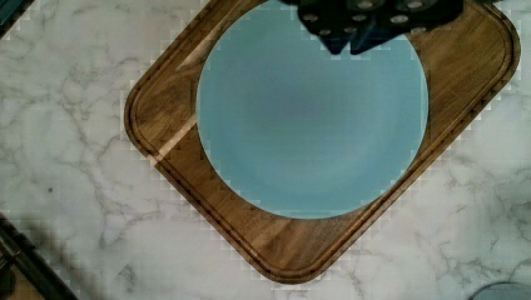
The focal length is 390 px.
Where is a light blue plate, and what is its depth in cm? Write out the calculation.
Position in the image: (313, 118)
Edge pixels: (199, 85), (418, 147)
Apparent size = √((418 - 199)² + (147 - 85)²) = 228 px
Actual size ≈ 25.3 cm
Distance = focal length × actual size / apparent size = 390 × 25.3 / 228 = 43.3 cm
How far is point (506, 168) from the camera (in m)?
0.428
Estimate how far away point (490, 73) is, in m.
0.424
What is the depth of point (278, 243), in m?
0.445
